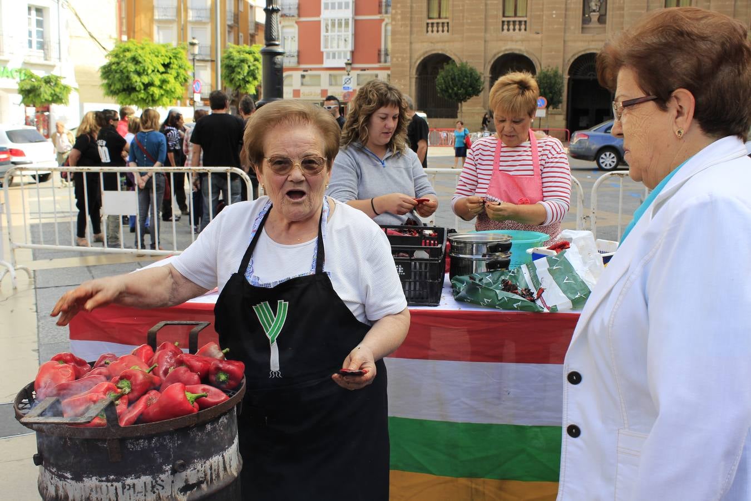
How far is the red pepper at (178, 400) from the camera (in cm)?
185.3
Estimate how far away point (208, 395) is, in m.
1.950
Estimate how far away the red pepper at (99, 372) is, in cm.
203.6
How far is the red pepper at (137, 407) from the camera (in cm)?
184.6
